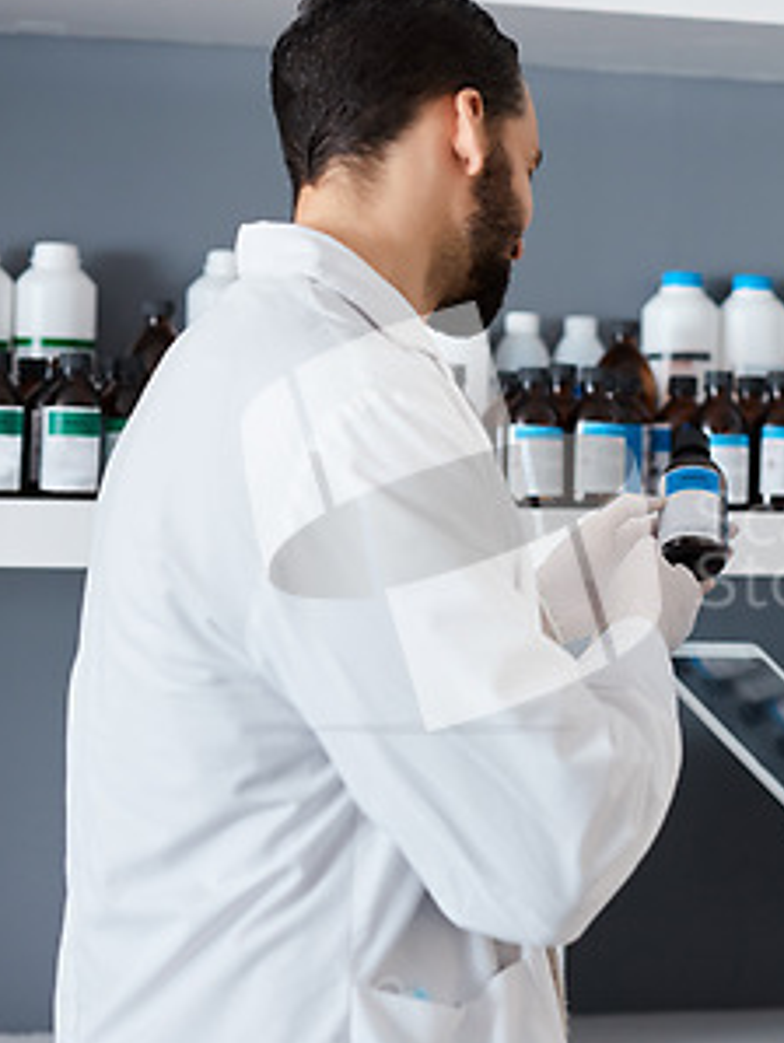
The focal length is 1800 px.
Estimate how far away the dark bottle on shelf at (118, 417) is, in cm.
159.5
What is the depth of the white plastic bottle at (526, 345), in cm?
178.9
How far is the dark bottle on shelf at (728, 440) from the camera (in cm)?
171.7
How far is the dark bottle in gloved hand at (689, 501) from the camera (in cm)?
119.5
